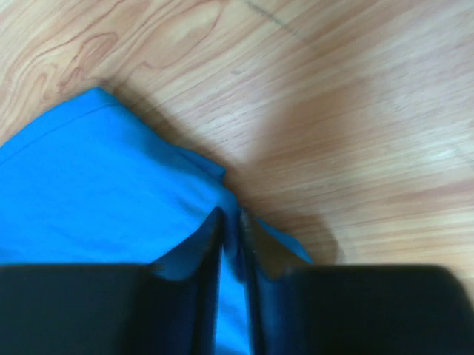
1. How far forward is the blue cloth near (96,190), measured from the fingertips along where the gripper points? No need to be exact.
approximately 3 centimeters
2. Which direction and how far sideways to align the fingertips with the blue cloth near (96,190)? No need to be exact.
8 centimeters to the left
